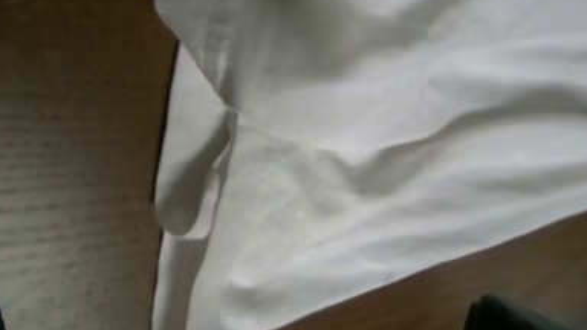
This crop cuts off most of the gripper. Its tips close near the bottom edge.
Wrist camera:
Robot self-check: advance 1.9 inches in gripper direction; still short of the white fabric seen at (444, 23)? yes
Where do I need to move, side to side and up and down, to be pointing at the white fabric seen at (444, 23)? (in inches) 3.0 inches right and 1.3 inches up
